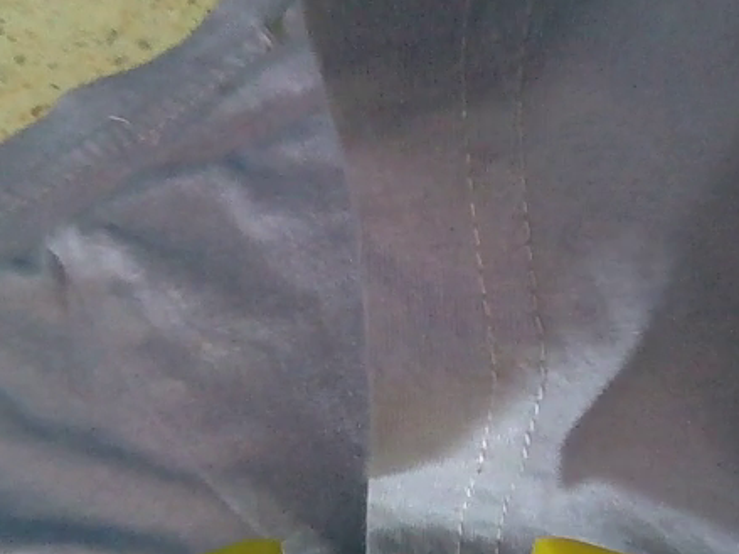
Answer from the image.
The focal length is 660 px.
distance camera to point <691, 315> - 12 centimetres
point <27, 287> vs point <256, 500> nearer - Point <256, 500>
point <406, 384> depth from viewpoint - 13 centimetres
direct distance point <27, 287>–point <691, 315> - 14 centimetres
